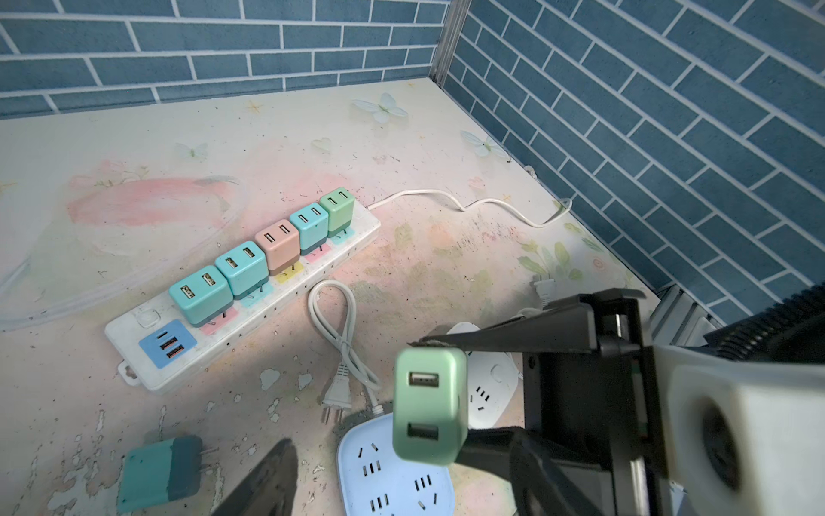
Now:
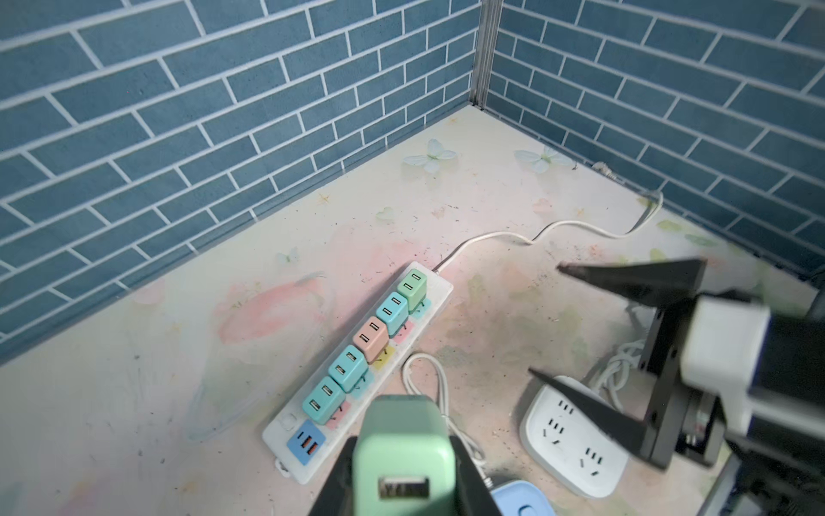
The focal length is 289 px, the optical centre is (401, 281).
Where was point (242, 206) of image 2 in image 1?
[141, 77]
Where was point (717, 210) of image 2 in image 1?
[607, 227]
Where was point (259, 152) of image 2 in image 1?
[178, 16]
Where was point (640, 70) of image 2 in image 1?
[574, 87]
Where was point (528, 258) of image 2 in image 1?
[456, 222]
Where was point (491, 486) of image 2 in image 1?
[381, 417]
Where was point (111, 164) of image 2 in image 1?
out of view
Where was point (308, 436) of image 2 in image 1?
[173, 337]
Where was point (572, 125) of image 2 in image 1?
[513, 125]
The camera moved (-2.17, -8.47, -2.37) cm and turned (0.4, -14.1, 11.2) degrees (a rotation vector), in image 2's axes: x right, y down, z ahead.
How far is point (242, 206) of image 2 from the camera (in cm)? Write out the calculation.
Same point in image 1: (141, 77)
Lens distortion: small, but non-square pixels can throw off triangulation
Estimated depth ≈ 57.3 cm
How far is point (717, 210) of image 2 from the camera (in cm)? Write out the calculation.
Same point in image 1: (607, 227)
Lens distortion: small
Corrected for the turn = (607, 227) rotated by (-0.4, 14.1, -11.2) degrees = (719, 159)
Disparity in y = 159 − 210 = -51 px
Pixels from centre = 159 − 281 = -122 px
Depth = (focal length × move down − pixels from centre × move ahead) / disparity = (289 × (-8.47) − (-122) × (-2.37)) / (-51) = (-2447.83 − 289.14) / (-51) = -2736.97 / (-51) = 53.7 cm
